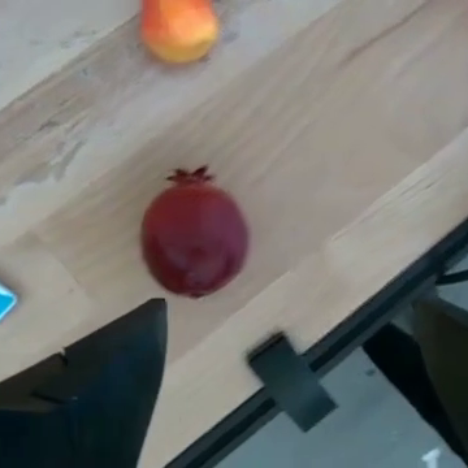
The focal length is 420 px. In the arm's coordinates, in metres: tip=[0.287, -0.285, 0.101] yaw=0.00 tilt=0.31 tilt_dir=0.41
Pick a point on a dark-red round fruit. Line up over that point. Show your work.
Dark-red round fruit: pixel (194, 228)
Where the gripper would land: (231, 250)
Offset right in the picture ≈ -0.014 m
Offset up in the picture ≈ 0.010 m
Picture right, in the arm's axes = (cos(yaw), sin(yaw)) = (cos(0.00), sin(0.00)) = (1.000, 0.000)
Picture up, in the arm's axes = (-sin(yaw), cos(yaw)) = (0.000, 1.000)
Move = offset right × picture right + offset up × picture up = -0.014 × (1.000, 0.000) + 0.010 × (0.000, 1.000) = (-0.014, 0.010) m
New position = tip + move = (0.287, -0.285) + (-0.014, 0.010) = (0.273, -0.275) m
Distance to move = √((-0.014)² + 0.010²) = 0.017 m
Already lined up (within 0.02 m)? 0.017 < 0.02, so yes
